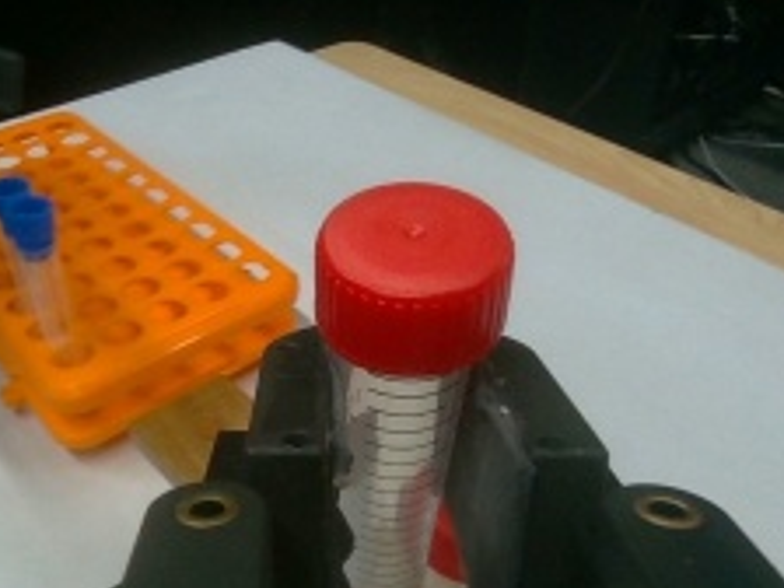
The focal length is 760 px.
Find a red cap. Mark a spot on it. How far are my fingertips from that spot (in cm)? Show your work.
Where the fingertips would meet: pixel (377, 410), depth ~ 11.2 cm
Red cap: pixel (411, 274), depth ~ 6.5 cm
Forward = object depth - fingertip depth = 6.5 - 11.2 = -4.7 cm
Right of the fingertips ~ -0.1 cm
Down from the fingertips ~ -1.5 cm
Straight-line distance = sqrt(forward**2 + right**2 + down**2) = sqrt((-4.7)**2 + (-0.1)**2 + (-1.5)**2) = 4.9 cm
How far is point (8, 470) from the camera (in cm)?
32.4
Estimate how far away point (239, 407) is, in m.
0.23
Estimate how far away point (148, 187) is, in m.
0.42
